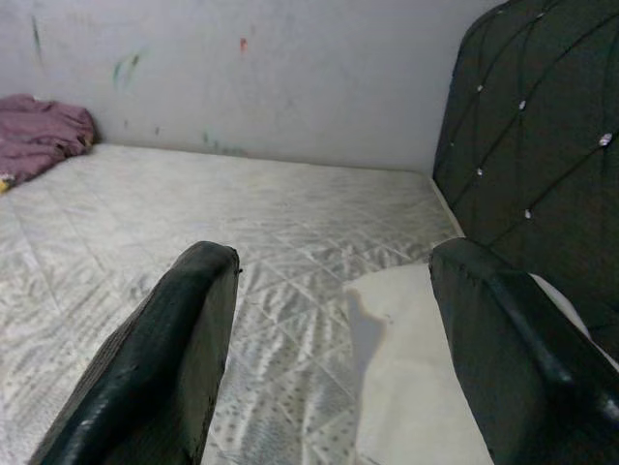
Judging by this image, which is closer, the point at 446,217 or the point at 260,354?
the point at 260,354

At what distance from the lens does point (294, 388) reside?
553 millimetres

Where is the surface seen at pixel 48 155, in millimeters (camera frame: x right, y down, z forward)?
(-804, -225, 1209)

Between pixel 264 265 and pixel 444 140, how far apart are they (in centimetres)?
75.2

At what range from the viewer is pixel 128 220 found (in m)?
0.944

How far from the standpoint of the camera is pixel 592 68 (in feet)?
1.888

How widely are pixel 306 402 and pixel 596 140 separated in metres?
0.541

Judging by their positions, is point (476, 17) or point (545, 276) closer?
point (545, 276)

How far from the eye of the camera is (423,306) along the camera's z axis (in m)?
0.508

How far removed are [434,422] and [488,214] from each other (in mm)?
593

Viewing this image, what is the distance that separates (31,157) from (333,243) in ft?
3.176

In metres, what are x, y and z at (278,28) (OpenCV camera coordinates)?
(-0.098, -0.623, 1.224)

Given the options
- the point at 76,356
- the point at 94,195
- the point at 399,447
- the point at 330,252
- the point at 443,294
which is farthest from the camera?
the point at 94,195

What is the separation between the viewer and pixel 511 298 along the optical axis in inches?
2.76

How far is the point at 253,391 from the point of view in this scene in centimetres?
54.3

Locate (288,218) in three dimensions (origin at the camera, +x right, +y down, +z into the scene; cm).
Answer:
(-5.3, -2.5, 100.1)

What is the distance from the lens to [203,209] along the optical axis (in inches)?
39.90

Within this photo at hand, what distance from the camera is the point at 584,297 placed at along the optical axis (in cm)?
53.1

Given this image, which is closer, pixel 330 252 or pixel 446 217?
pixel 330 252

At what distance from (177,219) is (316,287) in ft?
1.354

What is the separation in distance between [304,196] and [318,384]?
648 mm

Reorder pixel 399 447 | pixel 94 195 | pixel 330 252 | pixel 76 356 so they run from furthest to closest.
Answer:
pixel 94 195, pixel 330 252, pixel 76 356, pixel 399 447

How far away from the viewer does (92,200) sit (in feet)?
3.363
